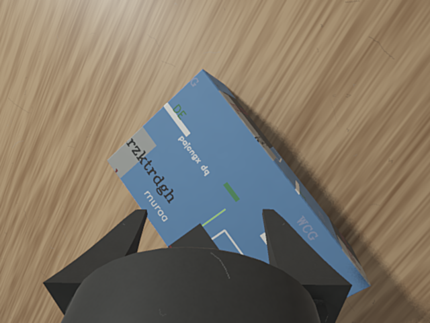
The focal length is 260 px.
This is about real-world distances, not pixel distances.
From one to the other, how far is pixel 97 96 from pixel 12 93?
13.7 centimetres

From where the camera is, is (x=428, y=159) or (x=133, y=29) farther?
(x=133, y=29)

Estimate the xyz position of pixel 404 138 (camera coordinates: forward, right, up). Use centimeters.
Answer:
(22.5, 16.3, 2.0)

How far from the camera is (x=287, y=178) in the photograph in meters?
0.192

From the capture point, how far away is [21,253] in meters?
0.376

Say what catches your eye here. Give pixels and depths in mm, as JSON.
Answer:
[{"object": "box", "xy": [222, 181], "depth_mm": 206}]

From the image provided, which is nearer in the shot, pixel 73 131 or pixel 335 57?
pixel 335 57

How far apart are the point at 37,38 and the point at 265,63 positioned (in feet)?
0.949

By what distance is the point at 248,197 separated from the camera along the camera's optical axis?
20.1 cm

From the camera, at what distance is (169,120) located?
0.214 metres

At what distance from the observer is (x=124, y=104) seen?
301 millimetres

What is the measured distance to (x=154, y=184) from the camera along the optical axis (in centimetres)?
22.4

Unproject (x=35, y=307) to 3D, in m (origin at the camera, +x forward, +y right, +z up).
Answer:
(0.378, -0.260, -0.211)

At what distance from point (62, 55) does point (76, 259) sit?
30.3 cm

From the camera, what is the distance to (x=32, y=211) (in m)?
0.361

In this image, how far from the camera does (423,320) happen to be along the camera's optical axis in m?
0.235

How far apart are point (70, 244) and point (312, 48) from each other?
369mm
